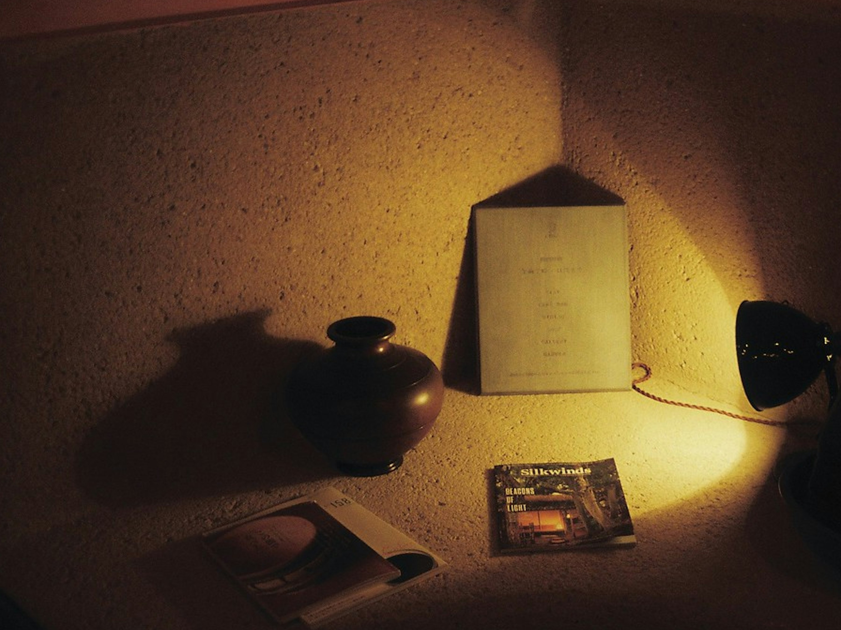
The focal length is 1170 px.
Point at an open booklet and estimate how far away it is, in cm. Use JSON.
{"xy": [317, 557], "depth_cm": 166.1}
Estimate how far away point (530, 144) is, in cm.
214.8
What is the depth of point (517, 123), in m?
2.12
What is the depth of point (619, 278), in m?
2.15
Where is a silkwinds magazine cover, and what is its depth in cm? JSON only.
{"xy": [560, 507], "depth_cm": 178.3}
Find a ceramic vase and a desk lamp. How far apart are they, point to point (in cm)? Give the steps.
Ceramic vase: at (365, 397), depth ≈ 178.8 cm
Desk lamp: at (787, 352), depth ≈ 162.8 cm
Gap across the image ≈ 61.3 cm
Depth gap = 178.8 − 162.8 = 16.0 cm
Total distance = √(gap across the image² + depth gap²) = √(61.3² + 16.0²) = 63.4 cm
